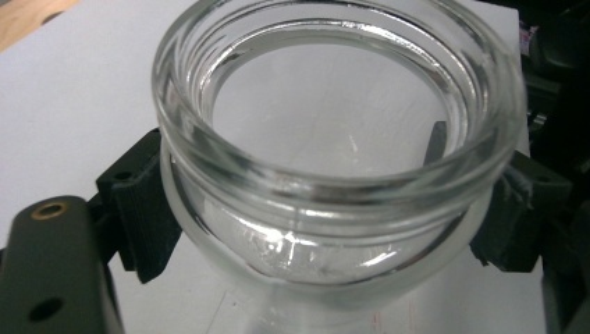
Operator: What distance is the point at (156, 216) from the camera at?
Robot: Approximately 8.1 centimetres
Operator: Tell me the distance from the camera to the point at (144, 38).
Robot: Approximately 31.6 centimetres
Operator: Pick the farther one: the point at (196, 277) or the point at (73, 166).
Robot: The point at (73, 166)
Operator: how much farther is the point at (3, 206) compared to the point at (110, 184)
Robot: Approximately 13.7 centimetres
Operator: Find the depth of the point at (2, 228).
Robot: Approximately 20.1 centimetres
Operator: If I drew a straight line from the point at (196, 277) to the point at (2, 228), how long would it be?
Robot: Approximately 13.6 centimetres
